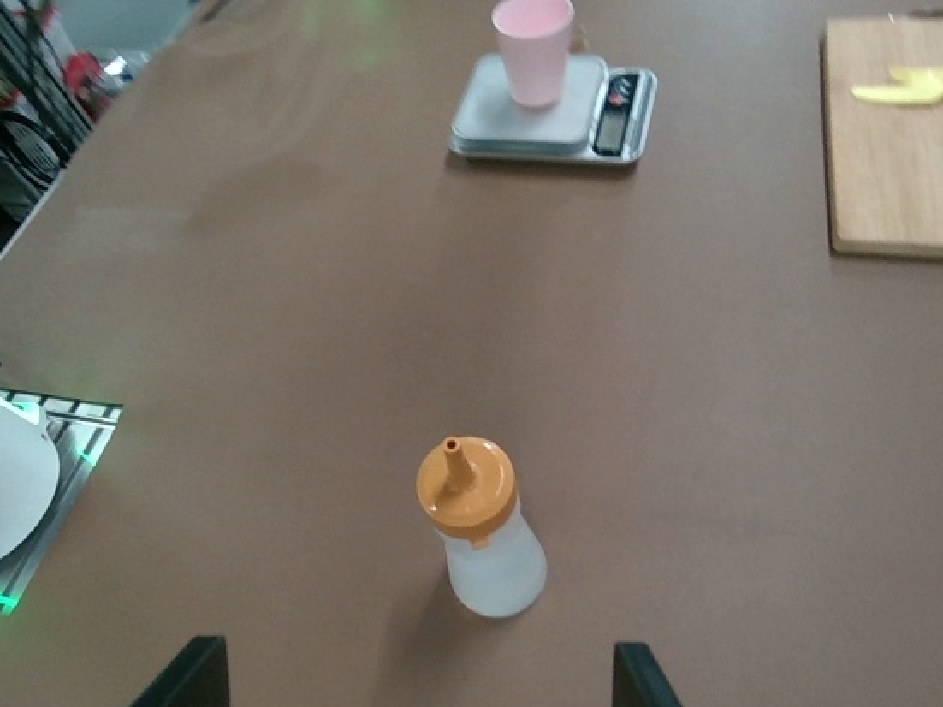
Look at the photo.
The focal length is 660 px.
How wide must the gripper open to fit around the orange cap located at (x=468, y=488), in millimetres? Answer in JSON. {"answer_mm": 55}
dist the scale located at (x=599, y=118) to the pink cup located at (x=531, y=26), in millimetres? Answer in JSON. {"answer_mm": 114}
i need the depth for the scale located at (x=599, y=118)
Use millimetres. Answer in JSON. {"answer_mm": 690}
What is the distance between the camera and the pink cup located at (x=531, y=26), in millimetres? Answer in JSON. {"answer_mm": 668}
